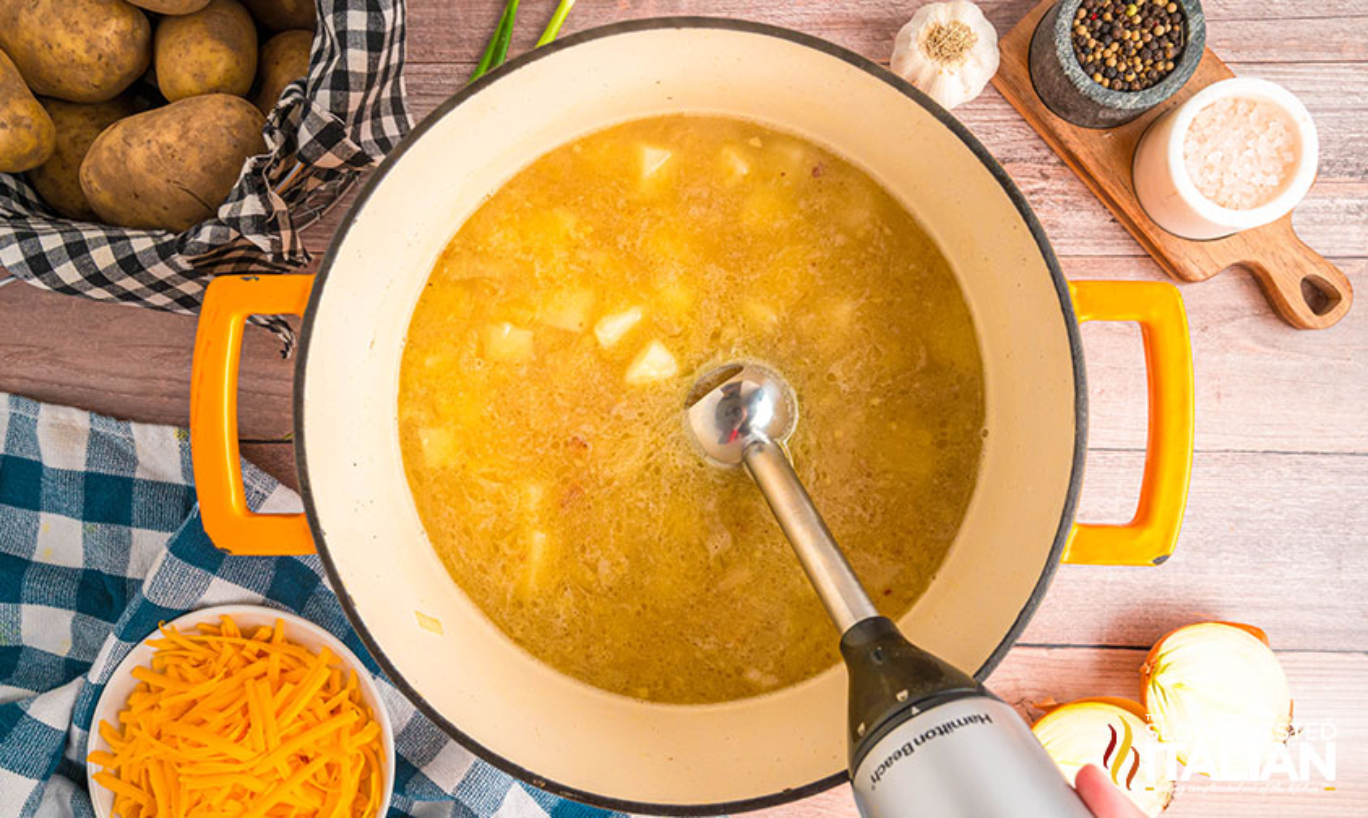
Let's figure out how wide the halved onion at 1217,698 is.

~76 millimeters.

Let's figure out how wide the white bowl at 1180,185 is.

~83 millimeters.

Distance of the raw potato at 171,161 from the lens?

~483 millimeters.

